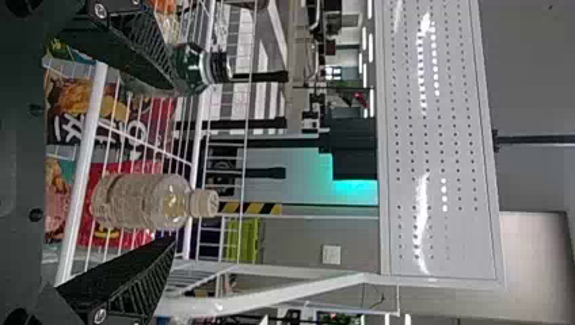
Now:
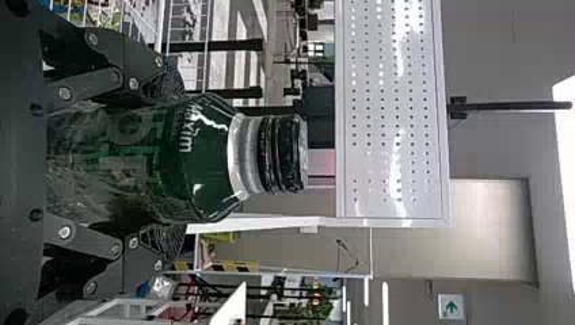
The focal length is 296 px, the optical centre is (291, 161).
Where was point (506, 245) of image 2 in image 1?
[545, 284]
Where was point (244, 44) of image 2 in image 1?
[270, 76]
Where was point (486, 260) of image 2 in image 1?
[522, 300]
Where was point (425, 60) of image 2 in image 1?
[470, 109]
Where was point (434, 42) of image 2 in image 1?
[479, 91]
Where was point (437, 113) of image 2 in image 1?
[485, 163]
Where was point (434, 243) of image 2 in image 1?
hidden
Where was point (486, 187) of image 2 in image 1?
[518, 220]
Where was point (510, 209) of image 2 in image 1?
[547, 244]
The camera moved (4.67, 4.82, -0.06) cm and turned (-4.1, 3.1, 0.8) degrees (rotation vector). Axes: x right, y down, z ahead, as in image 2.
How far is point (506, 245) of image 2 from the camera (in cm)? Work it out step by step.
Match in image 1: (545, 284)
Lens distortion: small
Corrected for the turn = (545, 284) rotated by (4.1, -3.1, -0.8) degrees = (514, 252)
Parallax in x = 514 - 506 = 8 px, too small to triangulate
Depth by eye ≈ 197.1 cm
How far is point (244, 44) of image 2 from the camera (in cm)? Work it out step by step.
Match in image 1: (270, 76)
Lens distortion: small
Corrected for the turn = (270, 76) rotated by (4.1, -3.1, -0.8) degrees = (252, 52)
Parallax in x = 252 - 244 = 8 px, too small to triangulate
Depth by eye ≈ 179.7 cm
